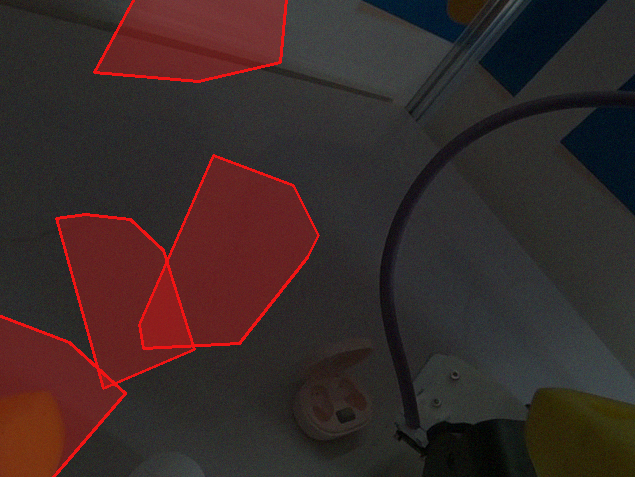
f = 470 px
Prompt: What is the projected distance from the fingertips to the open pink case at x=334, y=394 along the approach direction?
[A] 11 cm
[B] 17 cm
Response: B

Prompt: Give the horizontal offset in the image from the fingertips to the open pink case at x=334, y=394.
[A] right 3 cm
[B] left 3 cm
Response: A

